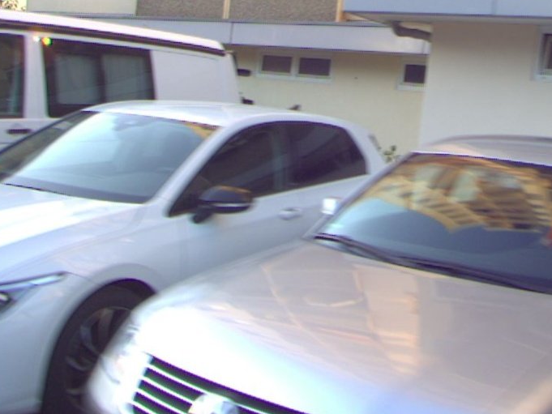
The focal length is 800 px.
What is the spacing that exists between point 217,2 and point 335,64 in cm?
307

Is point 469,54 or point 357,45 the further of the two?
point 357,45

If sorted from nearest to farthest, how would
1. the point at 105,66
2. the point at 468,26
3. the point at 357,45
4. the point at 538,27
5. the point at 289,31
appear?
the point at 105,66 → the point at 538,27 → the point at 468,26 → the point at 357,45 → the point at 289,31

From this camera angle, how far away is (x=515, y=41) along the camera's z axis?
842 centimetres

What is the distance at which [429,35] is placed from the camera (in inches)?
402

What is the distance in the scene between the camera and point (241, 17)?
15.9 meters

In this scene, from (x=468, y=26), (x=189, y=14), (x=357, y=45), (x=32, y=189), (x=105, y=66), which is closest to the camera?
(x=32, y=189)

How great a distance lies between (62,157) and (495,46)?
5.47 meters

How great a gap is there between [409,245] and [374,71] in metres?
10.3

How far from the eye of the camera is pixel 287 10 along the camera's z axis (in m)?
15.1

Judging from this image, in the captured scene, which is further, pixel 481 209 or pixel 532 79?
pixel 532 79

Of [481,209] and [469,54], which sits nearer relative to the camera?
[481,209]

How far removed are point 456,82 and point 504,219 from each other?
15.9 feet

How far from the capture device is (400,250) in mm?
3929

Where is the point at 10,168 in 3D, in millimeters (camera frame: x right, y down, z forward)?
(-1560, -231, 5005)

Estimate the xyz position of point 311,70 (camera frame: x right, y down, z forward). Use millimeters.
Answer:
(792, -2852, 17250)

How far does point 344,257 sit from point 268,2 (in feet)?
41.7

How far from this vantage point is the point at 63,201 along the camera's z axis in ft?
13.8

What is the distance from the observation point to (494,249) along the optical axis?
4.32 metres

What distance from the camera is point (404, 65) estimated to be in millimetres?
13980

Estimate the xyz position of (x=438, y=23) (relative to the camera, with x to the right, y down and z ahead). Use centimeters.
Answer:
(188, -204, 896)

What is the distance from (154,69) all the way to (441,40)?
142 inches

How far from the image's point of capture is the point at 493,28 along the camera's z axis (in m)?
8.61
